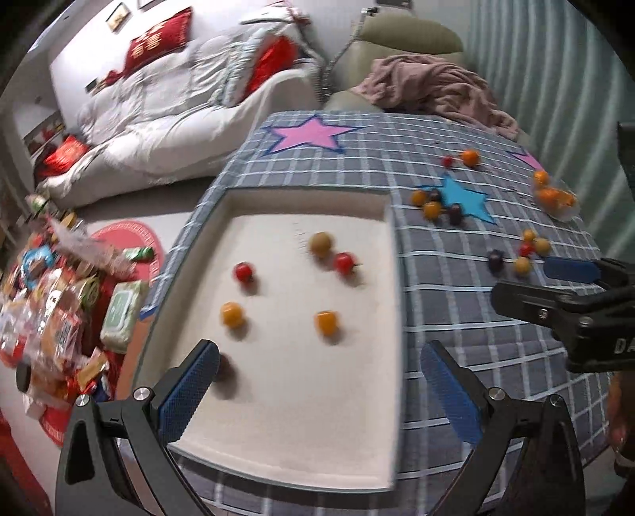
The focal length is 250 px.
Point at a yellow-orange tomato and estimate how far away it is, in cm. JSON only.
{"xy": [325, 319], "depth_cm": 19.5}
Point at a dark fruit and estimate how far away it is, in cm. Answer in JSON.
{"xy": [495, 258], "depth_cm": 22.4}
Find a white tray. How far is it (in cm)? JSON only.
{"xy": [309, 412], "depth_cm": 16.5}
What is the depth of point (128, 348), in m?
0.194
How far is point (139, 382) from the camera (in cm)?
14.9
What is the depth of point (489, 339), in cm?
18.9
